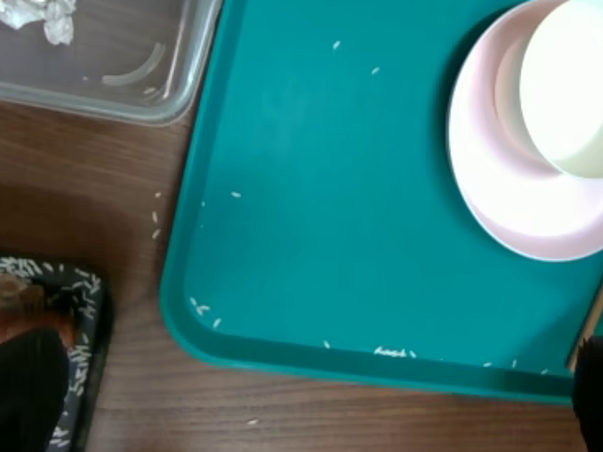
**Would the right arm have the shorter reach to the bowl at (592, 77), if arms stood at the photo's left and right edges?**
yes

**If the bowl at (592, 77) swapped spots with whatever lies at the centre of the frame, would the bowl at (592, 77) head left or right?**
left

